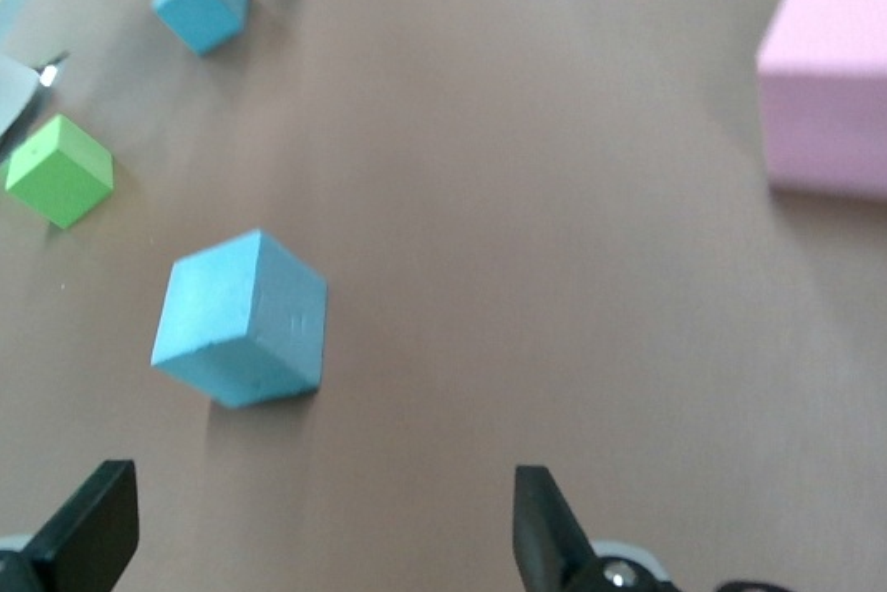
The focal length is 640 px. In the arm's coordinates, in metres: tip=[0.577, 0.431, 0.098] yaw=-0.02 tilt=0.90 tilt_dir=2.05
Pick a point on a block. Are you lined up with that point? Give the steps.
Block: at (242, 317)
Going straight down, the gripper lands at: (492, 549)
Gap right in the image ~ -0.083 m
Gap up in the image ~ 0.097 m
Image right, in the arm's axes = (cos(yaw), sin(yaw)) = (cos(-0.02), sin(-0.02)) = (1.000, -0.020)
Image up, in the arm's axes = (-sin(yaw), cos(yaw)) = (0.020, 1.000)
Move = gap right * image right + gap up * image up = -0.083 * (1.000, -0.020) + 0.097 * (0.020, 1.000) = (-0.081, 0.099) m
Goal = tip + move = (0.577, 0.431) + (-0.081, 0.099) = (0.496, 0.530) m
Length of the move = sqrt((-0.081)**2 + 0.099**2) = 0.128 m
Lined up (within 0.02 m)? 0.128 >= 0.02, so no
